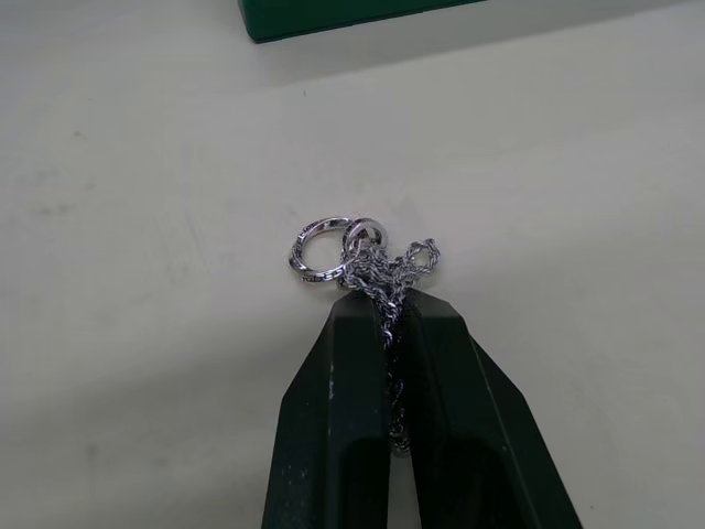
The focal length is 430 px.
> Farther one, point (173, 476) or point (160, 205)? Format: JSON
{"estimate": "point (160, 205)"}
> How far into the scene is point (404, 141), counting from the camera (meters)? Roughly is fine. Format: JSON
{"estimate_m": 0.12}
> Using depth, how far is point (242, 382) from point (160, 205) (meters)? Roughly is fine. Format: JSON
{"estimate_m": 0.05}
